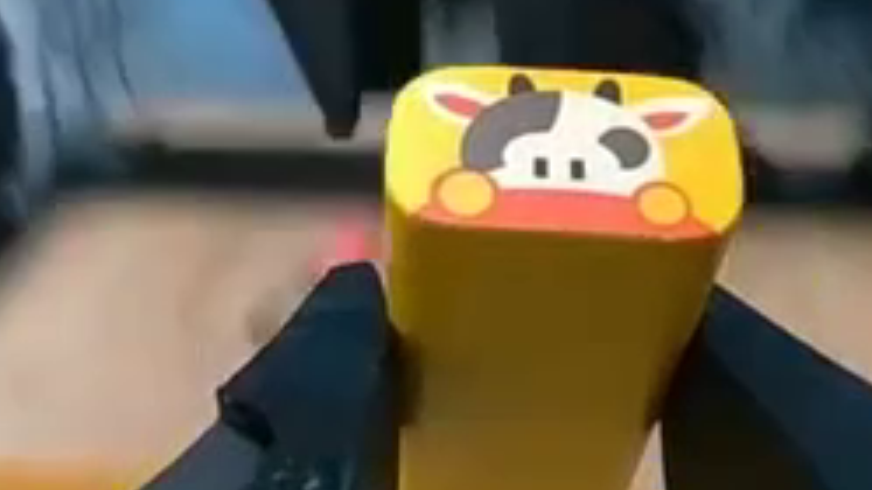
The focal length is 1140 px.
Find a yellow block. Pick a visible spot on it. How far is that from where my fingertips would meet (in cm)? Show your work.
Where the fingertips would meet: at (535, 343), depth ≈ 11.0 cm
Yellow block: at (565, 169), depth ≈ 8.0 cm
Forward = object depth - fingertip depth = 8.0 - 11.0 = -3.0 cm
Right of the fingertips ≈ -0.1 cm
Down from the fingertips ≈ -1.7 cm
Total distance = √(forward² + right² + down²) = √((-3.0)² + (-0.1)² + (-1.7)²) = 3.4 cm
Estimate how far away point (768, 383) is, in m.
0.08
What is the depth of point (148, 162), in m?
0.78
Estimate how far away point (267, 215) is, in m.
0.73
